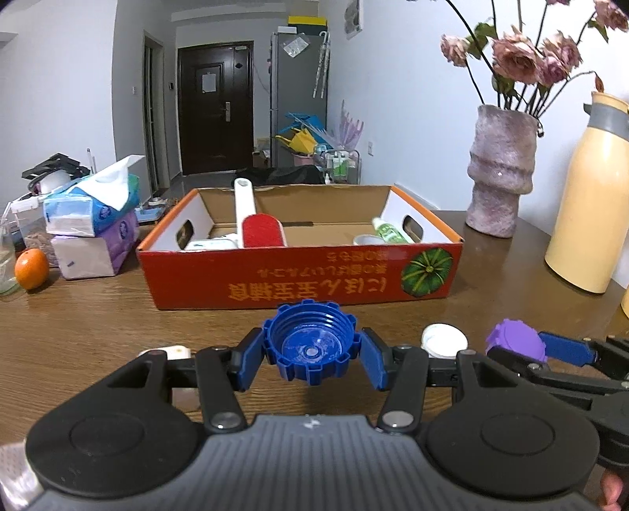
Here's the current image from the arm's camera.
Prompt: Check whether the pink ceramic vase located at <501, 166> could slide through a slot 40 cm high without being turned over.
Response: yes

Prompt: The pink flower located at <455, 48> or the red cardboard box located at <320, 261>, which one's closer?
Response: the red cardboard box

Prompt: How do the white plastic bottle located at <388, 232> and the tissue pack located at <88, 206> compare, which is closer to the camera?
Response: the tissue pack

